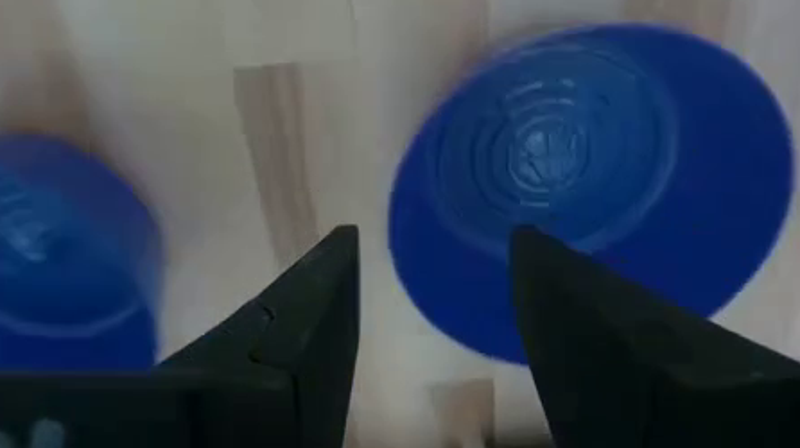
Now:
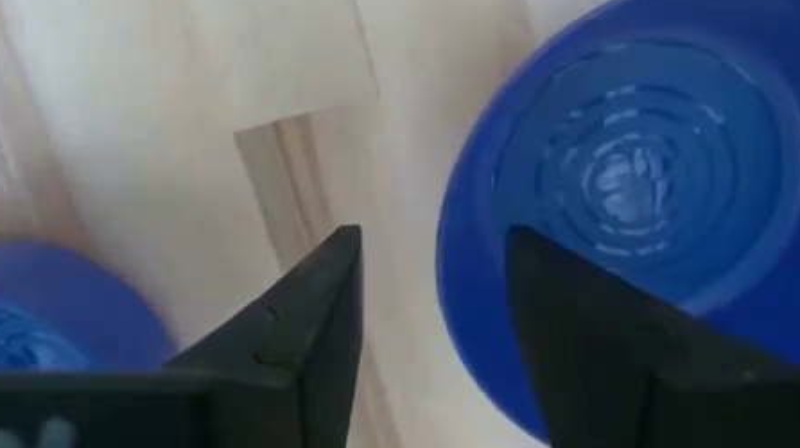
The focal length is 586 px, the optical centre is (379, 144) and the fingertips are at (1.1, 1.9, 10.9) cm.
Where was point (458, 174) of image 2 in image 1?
[415, 137]
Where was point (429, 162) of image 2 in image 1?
[394, 124]
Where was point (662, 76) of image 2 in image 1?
[582, 85]
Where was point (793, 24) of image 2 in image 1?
[685, 74]
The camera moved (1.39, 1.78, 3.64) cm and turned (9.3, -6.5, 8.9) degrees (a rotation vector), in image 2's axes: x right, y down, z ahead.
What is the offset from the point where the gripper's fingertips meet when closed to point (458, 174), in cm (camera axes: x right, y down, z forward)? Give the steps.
In image 1: (415, 137)
Lens distortion: small
Without the rotation = (415, 137) rotated by (-9.3, 6.5, -8.9) degrees = (489, 222)
Parallax in y = 222 - 174 = 48 px
Pixels from centre = 222 - 144 = 78 px
Depth = (focal length * move down - pixels from centre * move ahead) / parallax = (586 * 1.78 - 78 * 3.64) / 48 = (1043.08 - 283.92) / 48 = 759.16 / 48 = 15.8 cm
Right of the camera = (x - centre x) * depth / focal length = (458 - 379) * 15.8 / 586 = 2.1 cm
Down from the camera = (y - centre y) * depth / focal length = (174 - 144) * 15.8 / 586 = 0.8 cm
From the fingertips = (right, down, depth) - fingertips = (2.1, 0.8, 15.8) - (1.1, 1.9, 10.9) = (1.0, -1.1, 4.9) cm
Would the fingertips close on that exact spot? no
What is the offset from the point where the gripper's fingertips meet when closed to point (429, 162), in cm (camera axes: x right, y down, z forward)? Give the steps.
In image 1: (394, 124)
Lens distortion: small
Without the rotation = (394, 124) rotated by (-9.3, 6.5, -8.9) degrees = (465, 212)
Parallax in y = 212 - 162 = 50 px
Pixels from centre = 212 - 144 = 68 px
Depth = (focal length * move down - pixels from centre * move ahead) / parallax = (586 * 1.78 - 68 * 3.64) / 50 = (1043.08 - 247.52) / 50 = 795.56 / 50 = 15.9 cm
Right of the camera = (x - centre x) * depth / focal length = (429 - 379) * 15.9 / 586 = 1.4 cm
Down from the camera = (y - centre y) * depth / focal length = (162 - 144) * 15.9 / 586 = 0.5 cm
From the fingertips = (right, down, depth) - fingertips = (1.4, 0.5, 15.9) - (1.1, 1.9, 10.9) = (0.3, -1.4, 5.0) cm
Would the fingertips close on that exact spot? no
